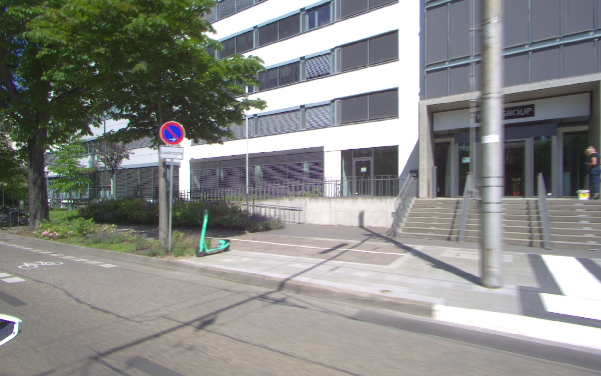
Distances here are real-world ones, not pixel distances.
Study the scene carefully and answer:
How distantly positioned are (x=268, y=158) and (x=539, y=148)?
1534 cm

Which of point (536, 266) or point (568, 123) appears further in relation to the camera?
point (568, 123)

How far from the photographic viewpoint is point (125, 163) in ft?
96.7

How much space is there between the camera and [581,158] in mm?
10633

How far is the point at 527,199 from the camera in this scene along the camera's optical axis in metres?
11.8

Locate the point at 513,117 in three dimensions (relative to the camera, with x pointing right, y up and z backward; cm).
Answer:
(900, 284, -1341)

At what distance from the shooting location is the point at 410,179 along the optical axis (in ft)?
47.8

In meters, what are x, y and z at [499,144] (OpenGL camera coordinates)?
(9.42, 1.95, -15.00)

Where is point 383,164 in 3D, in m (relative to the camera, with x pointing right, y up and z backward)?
(6.16, 1.68, -23.52)

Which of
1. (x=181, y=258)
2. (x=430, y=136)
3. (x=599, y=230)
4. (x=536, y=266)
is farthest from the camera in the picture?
(x=430, y=136)

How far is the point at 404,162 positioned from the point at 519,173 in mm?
5436

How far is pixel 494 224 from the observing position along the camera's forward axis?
10.1m

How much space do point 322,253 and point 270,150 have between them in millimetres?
15047

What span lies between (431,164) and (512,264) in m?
13.1

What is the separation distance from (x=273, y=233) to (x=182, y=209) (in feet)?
20.7

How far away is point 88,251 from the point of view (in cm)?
966

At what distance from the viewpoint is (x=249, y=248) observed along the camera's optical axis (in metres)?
9.26

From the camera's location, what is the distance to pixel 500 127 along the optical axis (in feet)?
47.8

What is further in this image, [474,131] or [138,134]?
[474,131]

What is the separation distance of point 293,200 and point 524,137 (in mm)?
10441

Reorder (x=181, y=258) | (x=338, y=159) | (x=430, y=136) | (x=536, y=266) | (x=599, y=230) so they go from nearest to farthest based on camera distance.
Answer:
(x=536, y=266), (x=181, y=258), (x=599, y=230), (x=430, y=136), (x=338, y=159)

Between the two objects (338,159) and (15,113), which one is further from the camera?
(338,159)

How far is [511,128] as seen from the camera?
14.1 m
